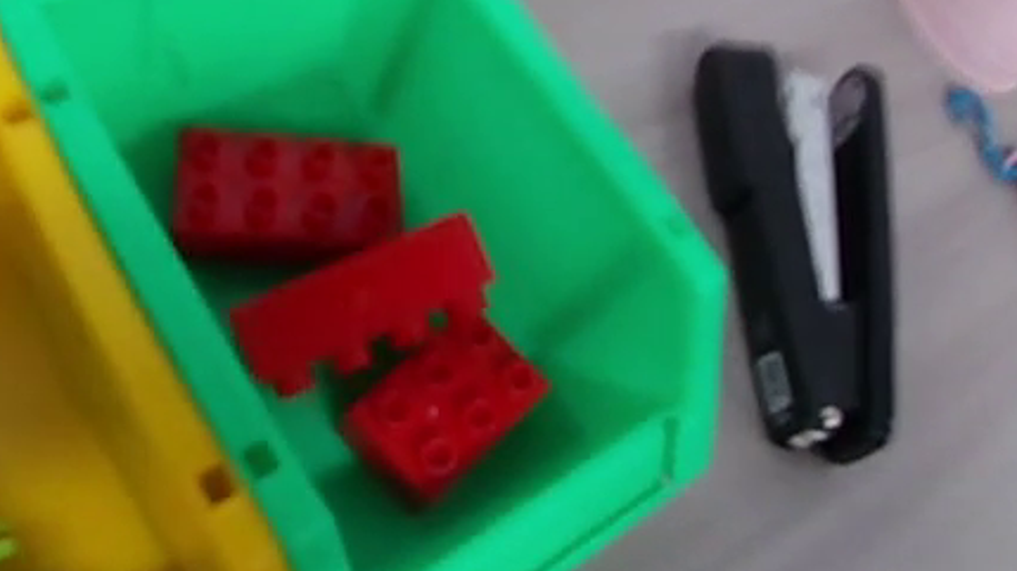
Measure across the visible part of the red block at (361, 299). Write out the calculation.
Physical size ≈ 2.1 cm
Edge pixels: (345, 260), (378, 338)
Size in the image = √((378 − 345)² + (338 − 260)²) = 85 px
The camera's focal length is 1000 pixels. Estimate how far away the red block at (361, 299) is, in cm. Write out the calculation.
Depth = focal length × physical size ÷ size in the image = 1000 × 2.1 ÷ 85 = 24.7 cm
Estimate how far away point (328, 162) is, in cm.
27.4
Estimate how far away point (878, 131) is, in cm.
32.7
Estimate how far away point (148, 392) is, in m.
0.18
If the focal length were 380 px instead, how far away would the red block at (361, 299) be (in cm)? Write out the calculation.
Depth = focal length × physical size ÷ size in the image = 380 × 2.1 ÷ 85 = 9.4 cm
